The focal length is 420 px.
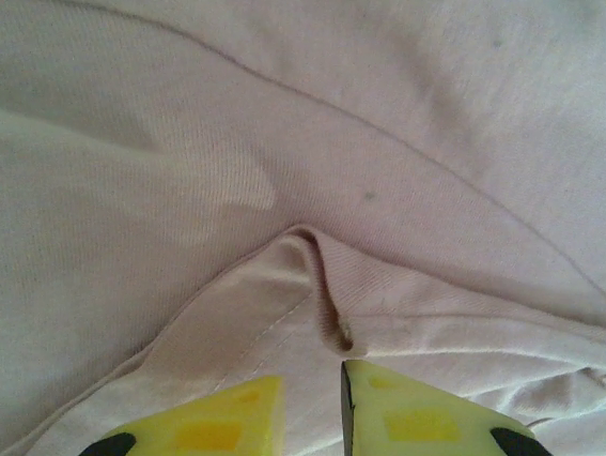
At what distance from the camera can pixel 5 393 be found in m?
0.115

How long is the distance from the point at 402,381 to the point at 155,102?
0.080 metres

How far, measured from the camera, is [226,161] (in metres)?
0.105

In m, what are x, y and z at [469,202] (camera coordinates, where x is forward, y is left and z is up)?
(0.124, -0.050, 0.007)

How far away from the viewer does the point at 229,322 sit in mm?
116

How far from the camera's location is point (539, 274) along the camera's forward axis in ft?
0.457

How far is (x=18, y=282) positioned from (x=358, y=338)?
8.7 centimetres

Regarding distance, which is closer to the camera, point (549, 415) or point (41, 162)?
point (41, 162)

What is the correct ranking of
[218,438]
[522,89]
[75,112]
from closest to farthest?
[218,438] < [75,112] < [522,89]

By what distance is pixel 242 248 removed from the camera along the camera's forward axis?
4.47 inches

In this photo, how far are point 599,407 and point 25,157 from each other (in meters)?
0.205

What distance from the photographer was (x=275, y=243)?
108 millimetres

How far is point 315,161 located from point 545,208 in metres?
0.077

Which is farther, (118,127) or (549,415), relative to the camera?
(549,415)

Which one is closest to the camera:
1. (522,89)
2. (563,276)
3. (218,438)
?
(218,438)

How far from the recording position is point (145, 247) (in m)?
0.109

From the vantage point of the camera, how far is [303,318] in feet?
0.390

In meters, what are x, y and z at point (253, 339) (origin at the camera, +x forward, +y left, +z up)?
(0.118, 0.014, -0.031)

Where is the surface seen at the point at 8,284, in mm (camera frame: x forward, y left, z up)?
(105, 74, -14)

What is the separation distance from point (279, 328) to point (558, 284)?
98 mm

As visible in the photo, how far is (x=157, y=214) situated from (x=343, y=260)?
0.049 meters

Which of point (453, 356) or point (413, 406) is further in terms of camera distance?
point (453, 356)

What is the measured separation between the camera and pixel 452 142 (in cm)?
11.6
